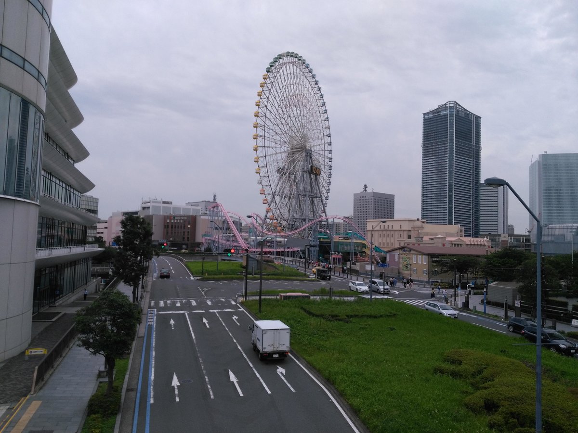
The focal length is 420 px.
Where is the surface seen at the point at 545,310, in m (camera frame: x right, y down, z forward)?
(26.09, 9.51, 43.03)

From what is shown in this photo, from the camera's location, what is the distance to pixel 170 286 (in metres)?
55.9

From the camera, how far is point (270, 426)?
50.1 feet

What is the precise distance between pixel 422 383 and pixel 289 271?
60923 mm

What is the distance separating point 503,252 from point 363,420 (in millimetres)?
63583

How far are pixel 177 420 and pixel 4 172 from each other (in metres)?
15.5

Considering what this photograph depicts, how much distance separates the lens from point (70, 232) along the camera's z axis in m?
48.0

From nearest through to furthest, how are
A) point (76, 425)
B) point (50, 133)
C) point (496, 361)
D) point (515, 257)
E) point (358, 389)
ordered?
point (76, 425) → point (358, 389) → point (496, 361) → point (50, 133) → point (515, 257)

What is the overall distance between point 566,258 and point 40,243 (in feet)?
217

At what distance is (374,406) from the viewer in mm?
16016

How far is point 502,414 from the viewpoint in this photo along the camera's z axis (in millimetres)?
15086

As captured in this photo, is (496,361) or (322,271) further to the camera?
(322,271)

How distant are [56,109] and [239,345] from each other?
88.8 feet

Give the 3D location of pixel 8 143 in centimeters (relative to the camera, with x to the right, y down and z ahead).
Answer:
(-1453, -381, 2195)

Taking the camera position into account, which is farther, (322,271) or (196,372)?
(322,271)

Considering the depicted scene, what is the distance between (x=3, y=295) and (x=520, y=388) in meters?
24.4

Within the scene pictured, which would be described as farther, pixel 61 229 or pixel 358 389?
pixel 61 229

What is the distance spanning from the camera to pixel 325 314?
35.3 m

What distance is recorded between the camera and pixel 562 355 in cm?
2623

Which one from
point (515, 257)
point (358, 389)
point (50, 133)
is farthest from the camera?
point (515, 257)

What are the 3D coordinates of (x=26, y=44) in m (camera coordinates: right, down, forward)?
(-14.31, -9.42, 23.12)

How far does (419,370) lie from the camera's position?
21.0 meters

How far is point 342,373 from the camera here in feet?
65.7
